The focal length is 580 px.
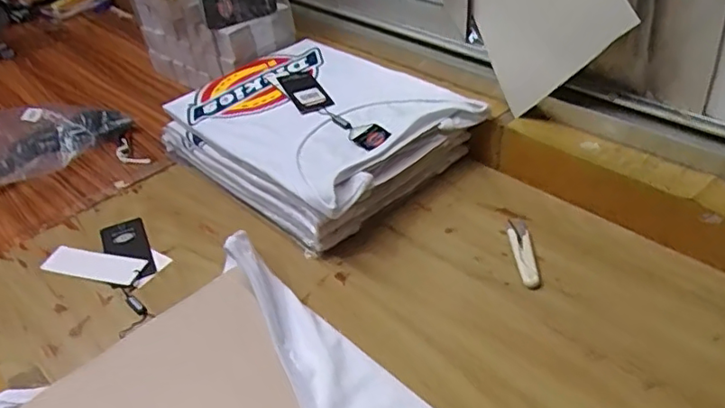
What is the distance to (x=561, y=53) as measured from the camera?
738 millimetres

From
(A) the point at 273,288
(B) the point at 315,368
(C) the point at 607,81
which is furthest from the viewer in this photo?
(C) the point at 607,81

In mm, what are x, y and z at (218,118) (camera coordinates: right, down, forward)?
(-192, -114, 776)

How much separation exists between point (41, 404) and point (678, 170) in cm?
66.9

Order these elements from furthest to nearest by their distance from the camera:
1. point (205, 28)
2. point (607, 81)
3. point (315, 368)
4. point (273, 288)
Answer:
point (205, 28), point (607, 81), point (273, 288), point (315, 368)

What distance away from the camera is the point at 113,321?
594mm

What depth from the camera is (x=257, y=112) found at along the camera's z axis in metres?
0.779

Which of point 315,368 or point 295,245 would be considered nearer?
point 315,368

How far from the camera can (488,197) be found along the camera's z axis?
705 millimetres

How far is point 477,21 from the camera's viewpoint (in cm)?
76.5

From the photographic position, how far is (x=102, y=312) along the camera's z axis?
0.605 m

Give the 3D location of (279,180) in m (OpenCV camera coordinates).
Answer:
(-0.090, -0.026, 0.635)

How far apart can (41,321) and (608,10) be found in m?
0.726

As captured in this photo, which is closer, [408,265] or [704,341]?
[704,341]

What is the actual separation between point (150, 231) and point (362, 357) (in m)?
0.319

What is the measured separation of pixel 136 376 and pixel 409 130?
0.393 m

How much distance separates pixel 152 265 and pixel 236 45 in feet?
1.246

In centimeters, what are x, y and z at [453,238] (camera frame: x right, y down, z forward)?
(10.2, 3.9, 65.5)

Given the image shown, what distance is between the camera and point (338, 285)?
0.613m

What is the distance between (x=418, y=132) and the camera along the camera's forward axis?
2.261 ft

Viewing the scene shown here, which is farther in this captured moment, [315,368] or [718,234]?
[718,234]

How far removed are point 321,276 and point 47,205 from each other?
0.408 meters

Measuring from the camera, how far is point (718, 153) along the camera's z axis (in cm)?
60.1
